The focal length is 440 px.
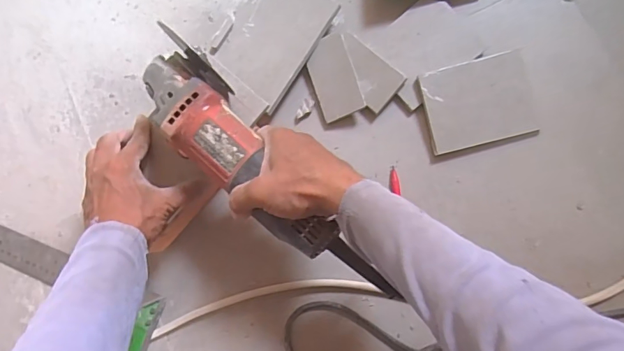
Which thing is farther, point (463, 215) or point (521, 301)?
point (463, 215)

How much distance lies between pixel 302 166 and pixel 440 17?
272mm

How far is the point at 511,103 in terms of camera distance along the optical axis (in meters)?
0.483

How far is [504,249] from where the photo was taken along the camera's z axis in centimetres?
48.1

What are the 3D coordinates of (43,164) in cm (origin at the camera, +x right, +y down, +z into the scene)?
(-34.7, -1.4, 57.1)

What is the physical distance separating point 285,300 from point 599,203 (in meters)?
0.361

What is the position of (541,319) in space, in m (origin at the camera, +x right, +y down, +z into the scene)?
(0.130, 0.081, 0.249)

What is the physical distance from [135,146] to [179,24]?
0.193 meters

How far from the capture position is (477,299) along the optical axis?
0.269 m

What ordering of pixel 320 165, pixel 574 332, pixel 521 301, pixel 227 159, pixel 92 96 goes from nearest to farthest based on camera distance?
1. pixel 574 332
2. pixel 521 301
3. pixel 320 165
4. pixel 227 159
5. pixel 92 96

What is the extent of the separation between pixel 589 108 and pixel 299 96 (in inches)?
12.63

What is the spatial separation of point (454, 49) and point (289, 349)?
1.271 ft

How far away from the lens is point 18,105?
0.584m

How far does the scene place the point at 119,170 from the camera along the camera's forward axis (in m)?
0.427

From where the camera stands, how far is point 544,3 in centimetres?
49.4

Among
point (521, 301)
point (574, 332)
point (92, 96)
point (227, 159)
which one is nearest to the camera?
point (574, 332)

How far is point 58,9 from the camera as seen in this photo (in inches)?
23.14

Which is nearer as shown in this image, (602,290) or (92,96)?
(602,290)

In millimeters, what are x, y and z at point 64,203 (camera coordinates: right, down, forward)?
(-315, 35, 561)

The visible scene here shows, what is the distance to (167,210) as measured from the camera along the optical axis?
0.450 metres

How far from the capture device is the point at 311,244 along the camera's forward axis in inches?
15.00

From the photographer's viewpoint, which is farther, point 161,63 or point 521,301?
point 161,63

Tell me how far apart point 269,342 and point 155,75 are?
0.317m
